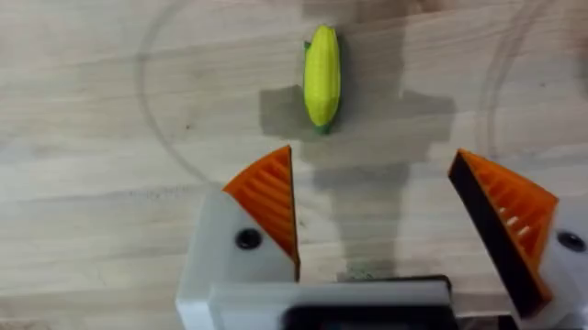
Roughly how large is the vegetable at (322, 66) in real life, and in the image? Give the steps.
Real span ≈ 10.0 cm
Opposite edges: (322, 25), (322, 133)
Span in pixels = 133 - 25 = 108 px
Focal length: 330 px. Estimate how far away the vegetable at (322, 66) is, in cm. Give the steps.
Depth = focal length * real span / span in pixels = 330 * 10.0 / 108 = 30.6 cm
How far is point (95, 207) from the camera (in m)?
0.372
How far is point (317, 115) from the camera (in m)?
0.307
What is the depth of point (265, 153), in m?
0.347
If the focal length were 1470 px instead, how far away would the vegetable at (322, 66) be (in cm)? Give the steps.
Depth = focal length * real span / span in pixels = 1470 * 10.0 / 108 = 136.1 cm
